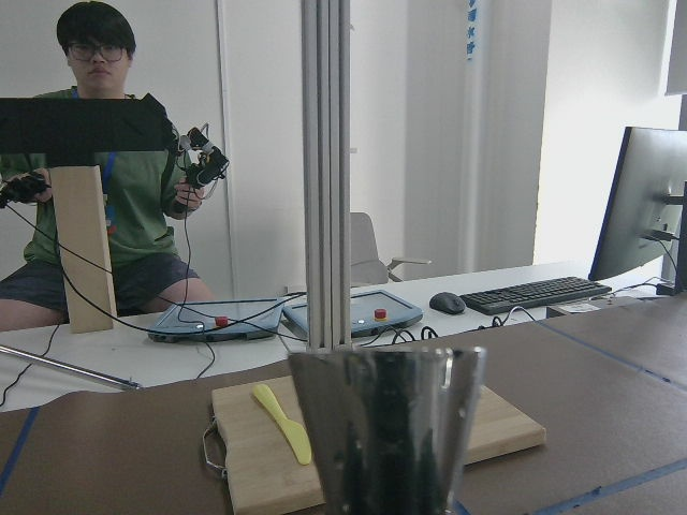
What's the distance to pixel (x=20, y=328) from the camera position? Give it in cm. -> 130.6 centimeters
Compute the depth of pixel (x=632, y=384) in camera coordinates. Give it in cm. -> 66.3 centimeters
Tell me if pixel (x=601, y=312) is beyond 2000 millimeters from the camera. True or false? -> false
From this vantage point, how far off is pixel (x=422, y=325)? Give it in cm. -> 120.2 centimeters
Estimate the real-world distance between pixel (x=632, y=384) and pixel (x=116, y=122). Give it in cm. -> 114.0 centimeters
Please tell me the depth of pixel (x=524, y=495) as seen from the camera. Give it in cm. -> 45.8 centimeters
